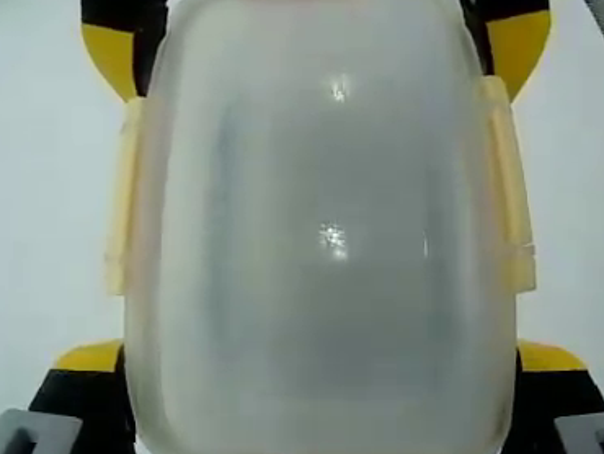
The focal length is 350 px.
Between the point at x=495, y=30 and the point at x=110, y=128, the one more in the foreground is the point at x=495, y=30.
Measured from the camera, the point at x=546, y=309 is 13.3 cm away.
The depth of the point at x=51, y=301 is 17.3 cm.
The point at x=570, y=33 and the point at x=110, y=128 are 30.7 cm apart.
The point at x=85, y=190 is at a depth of 18.0 cm.
